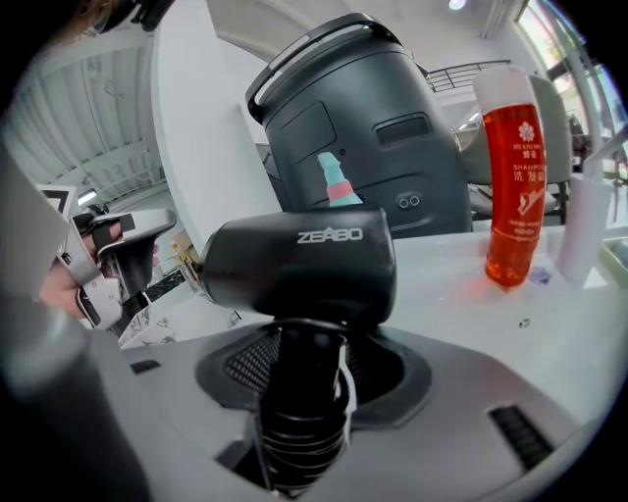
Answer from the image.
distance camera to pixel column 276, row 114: 34.1 centimetres
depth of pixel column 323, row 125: 29.7 centimetres
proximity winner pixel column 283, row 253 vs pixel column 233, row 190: pixel column 283, row 253
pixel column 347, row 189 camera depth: 16.5 centimetres
